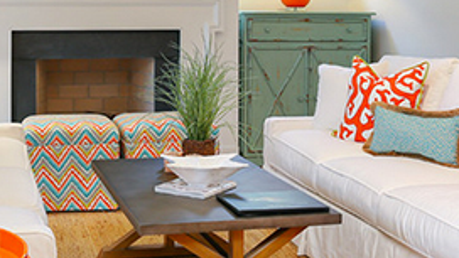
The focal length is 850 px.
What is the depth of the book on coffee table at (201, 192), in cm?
311.3
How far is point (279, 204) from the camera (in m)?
2.898
